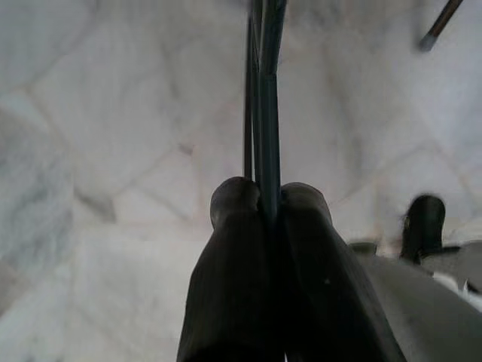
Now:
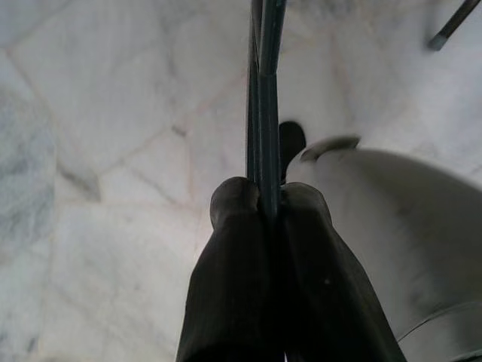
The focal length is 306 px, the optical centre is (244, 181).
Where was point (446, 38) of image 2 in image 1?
[435, 36]
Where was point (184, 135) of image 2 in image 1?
[190, 153]
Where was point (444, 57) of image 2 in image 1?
[436, 56]
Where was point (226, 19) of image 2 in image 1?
[222, 42]
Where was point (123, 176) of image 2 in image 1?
[135, 196]
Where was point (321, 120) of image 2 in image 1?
[321, 127]
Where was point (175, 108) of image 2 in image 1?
[180, 127]
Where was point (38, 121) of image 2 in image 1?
[55, 151]
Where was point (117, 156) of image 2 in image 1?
[129, 177]
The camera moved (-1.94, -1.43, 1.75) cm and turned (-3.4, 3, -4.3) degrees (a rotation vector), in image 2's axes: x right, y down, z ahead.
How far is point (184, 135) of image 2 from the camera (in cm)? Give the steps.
In image 1: (190, 153)
Lens distortion: small
Without the rotation = (190, 153) rotated by (3.4, -3, 4.3) degrees = (176, 130)
Parallax in x = 176 - 184 = -8 px, too small to triangulate
Depth ≈ 61.0 cm
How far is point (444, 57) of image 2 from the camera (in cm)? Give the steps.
In image 1: (436, 56)
Lens distortion: small
Without the rotation = (436, 56) rotated by (3.4, -3, 4.3) degrees = (428, 53)
Parallax in x = 428 - 444 = -16 px
Pixels from centre = 428 - 244 = 184 px
Depth = (focal length × move right - pixels from centre × move ahead) / parallax = (306 × (-1.94) - 184 × 1.75) / (-16) = (-593.64 - 322) / (-16) = -915.64 / (-16) = 57.2 cm
